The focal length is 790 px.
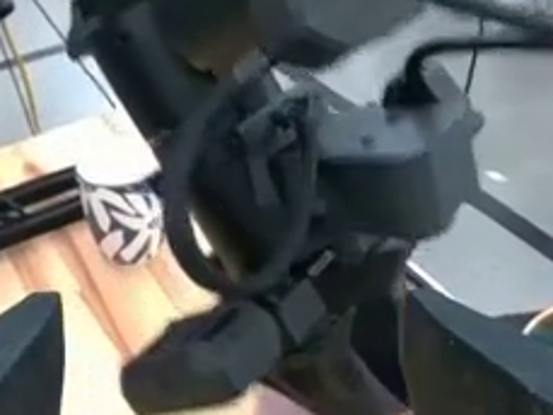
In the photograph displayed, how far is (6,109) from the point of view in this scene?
2.444m

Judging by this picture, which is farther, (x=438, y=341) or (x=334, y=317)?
(x=334, y=317)

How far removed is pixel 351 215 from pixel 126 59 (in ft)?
0.331

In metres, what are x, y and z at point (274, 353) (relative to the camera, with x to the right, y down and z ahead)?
(-0.002, 0.048, 0.263)

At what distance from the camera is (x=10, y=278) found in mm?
751

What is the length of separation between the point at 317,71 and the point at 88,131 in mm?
749

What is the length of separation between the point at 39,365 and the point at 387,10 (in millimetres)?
194

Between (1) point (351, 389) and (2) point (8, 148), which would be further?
(2) point (8, 148)

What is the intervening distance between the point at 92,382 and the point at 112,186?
0.262 meters

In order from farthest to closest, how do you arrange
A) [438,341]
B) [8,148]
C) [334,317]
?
[8,148]
[334,317]
[438,341]

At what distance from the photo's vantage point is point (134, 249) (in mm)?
756

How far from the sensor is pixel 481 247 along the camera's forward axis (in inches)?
83.11

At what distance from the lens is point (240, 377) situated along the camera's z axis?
0.826 ft

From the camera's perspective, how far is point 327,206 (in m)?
0.295

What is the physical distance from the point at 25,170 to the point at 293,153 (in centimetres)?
67.6

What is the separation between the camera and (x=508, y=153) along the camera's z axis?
244.4 centimetres

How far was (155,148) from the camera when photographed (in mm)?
301

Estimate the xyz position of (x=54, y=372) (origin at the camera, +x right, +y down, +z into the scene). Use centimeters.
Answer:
(-2.7, 2.0, 9.3)

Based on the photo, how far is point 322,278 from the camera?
319 mm

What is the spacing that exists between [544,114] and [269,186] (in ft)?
8.148

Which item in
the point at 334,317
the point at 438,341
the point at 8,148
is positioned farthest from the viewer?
the point at 8,148

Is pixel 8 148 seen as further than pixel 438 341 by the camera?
Yes

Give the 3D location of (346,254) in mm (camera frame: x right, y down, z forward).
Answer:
(26, 18, 316)
